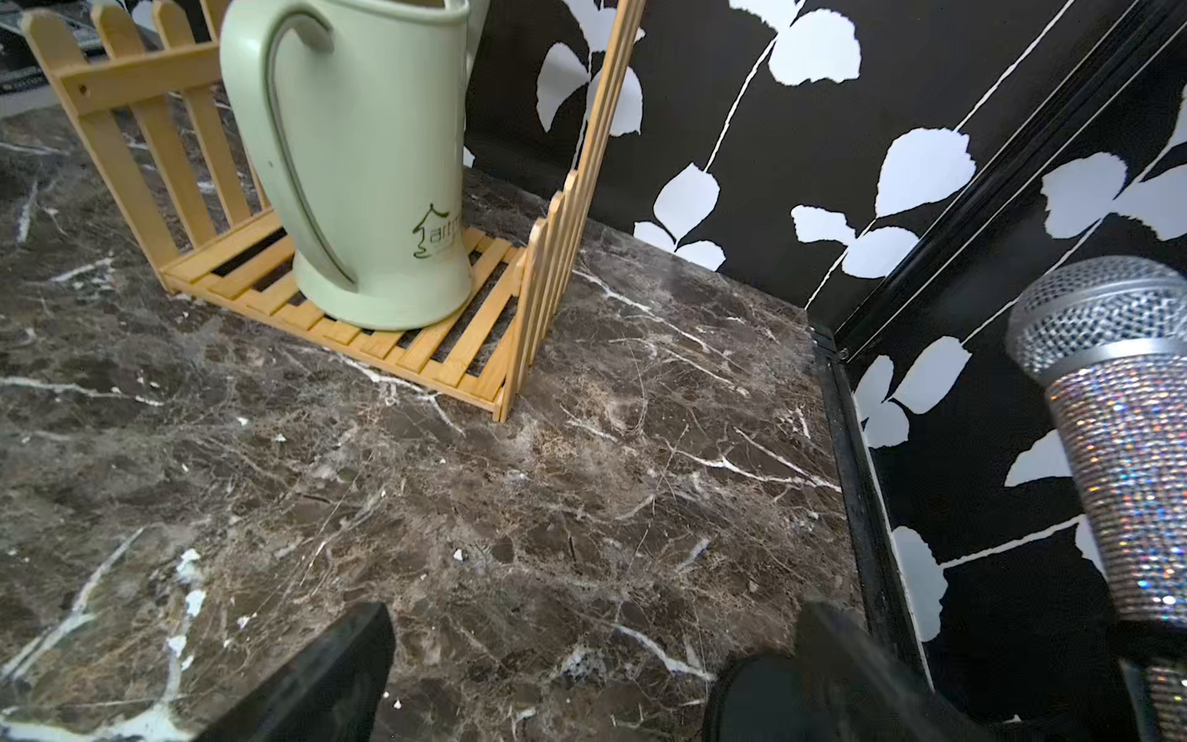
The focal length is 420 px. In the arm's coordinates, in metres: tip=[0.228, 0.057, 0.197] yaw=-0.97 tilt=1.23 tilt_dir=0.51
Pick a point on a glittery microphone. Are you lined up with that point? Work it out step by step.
Glittery microphone: at (1073, 341)
Spot straight below the gripper: (501, 724)
Gap right in the image ≈ 0.178 m
Gap up in the image ≈ 0.093 m
Image right, in the arm's axes = (cos(yaw), sin(yaw)) = (cos(-0.97), sin(-0.97)) = (0.565, -0.825)
Image up, in the arm's axes = (-sin(yaw), cos(yaw)) = (0.825, 0.565)
Move = gap right × image right + gap up × image up = 0.178 × (0.565, -0.825) + 0.093 × (0.825, 0.565) = (0.177, -0.094) m
New position = tip + move = (0.228, 0.057) + (0.177, -0.094) = (0.405, -0.037) m
Length of the move = √(0.177² + (-0.094)²) = 0.200 m
Lined up (within 0.02 m)? 0.200 ≥ 0.02, so no
